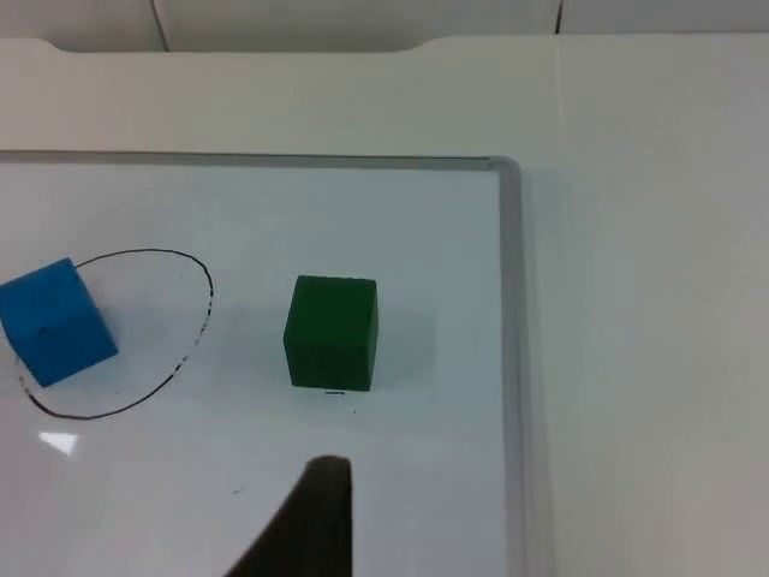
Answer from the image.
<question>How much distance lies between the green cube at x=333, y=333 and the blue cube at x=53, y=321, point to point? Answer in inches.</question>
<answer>The direct distance between the green cube at x=333, y=333 and the blue cube at x=53, y=321 works out to 6.5 in.</answer>
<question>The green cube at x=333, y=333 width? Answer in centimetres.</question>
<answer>The width across the green cube at x=333, y=333 works out to 5.2 cm.</answer>
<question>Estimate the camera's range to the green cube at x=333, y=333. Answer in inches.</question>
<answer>The green cube at x=333, y=333 has a depth from the camera of 16.2 in.</answer>
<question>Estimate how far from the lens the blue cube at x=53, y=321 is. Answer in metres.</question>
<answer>The blue cube at x=53, y=321 lies at roughly 0.430 m from the camera.</answer>
